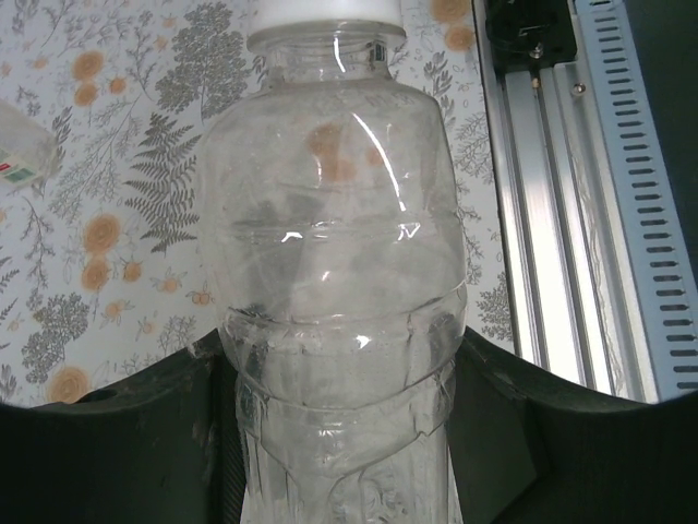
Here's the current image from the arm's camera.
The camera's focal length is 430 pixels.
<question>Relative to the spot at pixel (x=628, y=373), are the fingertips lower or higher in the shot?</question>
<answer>higher</answer>
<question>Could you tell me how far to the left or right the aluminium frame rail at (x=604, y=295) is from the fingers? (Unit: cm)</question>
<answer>right 19.4</answer>
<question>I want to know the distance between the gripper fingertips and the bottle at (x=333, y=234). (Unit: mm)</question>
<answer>79</answer>
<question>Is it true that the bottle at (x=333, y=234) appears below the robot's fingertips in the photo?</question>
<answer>no</answer>
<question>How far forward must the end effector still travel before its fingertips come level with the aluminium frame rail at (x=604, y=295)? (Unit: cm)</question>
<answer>10.9</answer>
